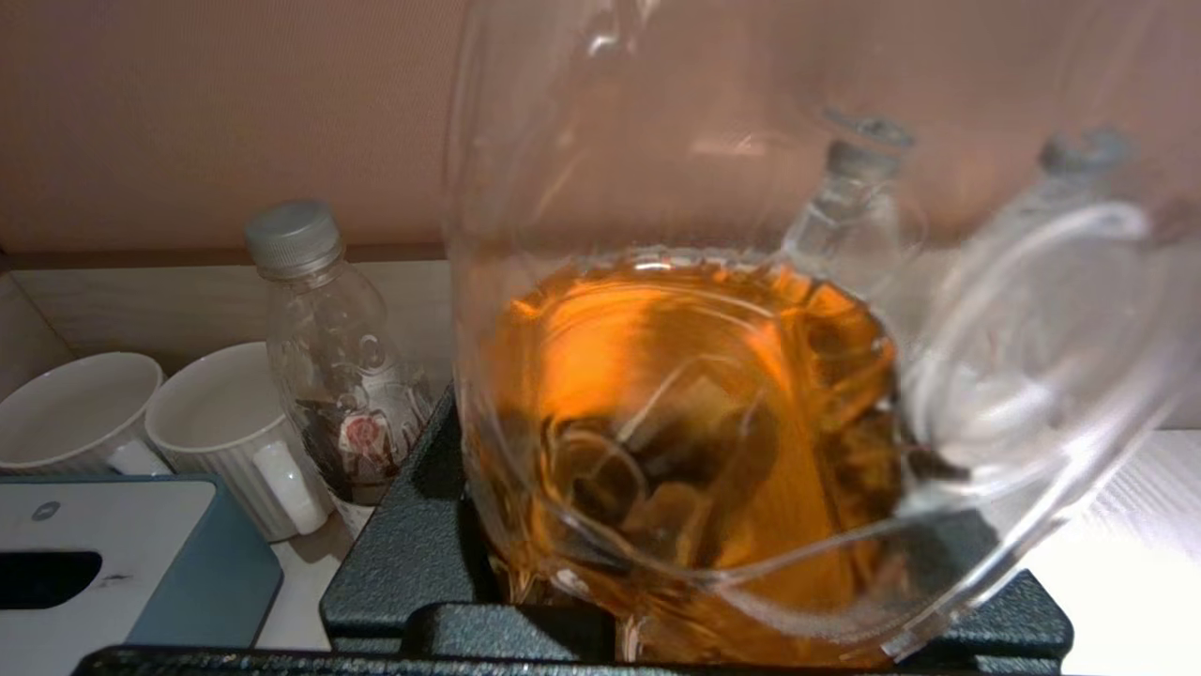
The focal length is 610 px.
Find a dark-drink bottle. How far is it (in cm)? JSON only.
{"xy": [327, 347], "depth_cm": 26.0}
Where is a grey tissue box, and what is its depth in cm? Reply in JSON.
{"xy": [102, 553], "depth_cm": 28.4}
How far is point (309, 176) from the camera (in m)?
0.349
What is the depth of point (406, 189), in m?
0.353
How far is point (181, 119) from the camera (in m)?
0.327
